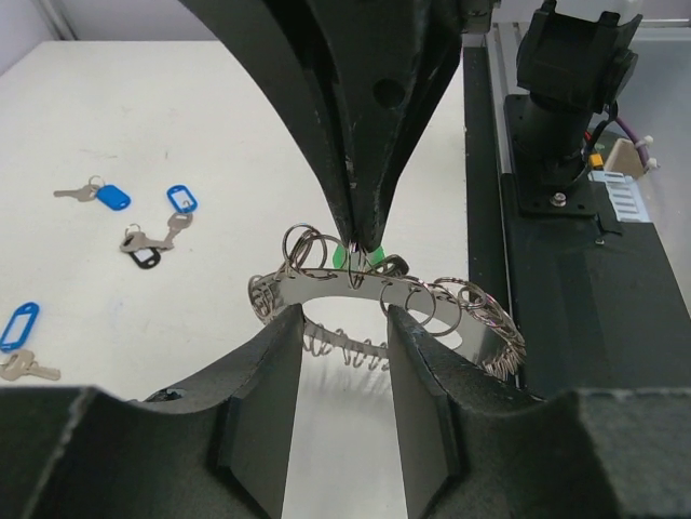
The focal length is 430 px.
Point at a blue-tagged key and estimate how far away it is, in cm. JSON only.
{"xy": [17, 330], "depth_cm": 35.9}
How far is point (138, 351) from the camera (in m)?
0.34
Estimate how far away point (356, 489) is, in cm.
27.2
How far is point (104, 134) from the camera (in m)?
0.53
